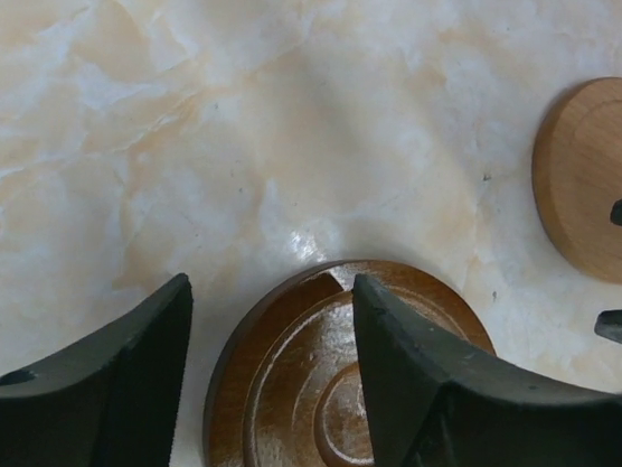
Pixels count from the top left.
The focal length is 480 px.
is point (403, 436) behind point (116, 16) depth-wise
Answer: No.
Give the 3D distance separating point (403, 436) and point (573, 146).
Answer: ~16.3 cm.
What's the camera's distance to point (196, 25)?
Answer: ~15.7 cm.
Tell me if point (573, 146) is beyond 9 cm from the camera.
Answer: Yes.
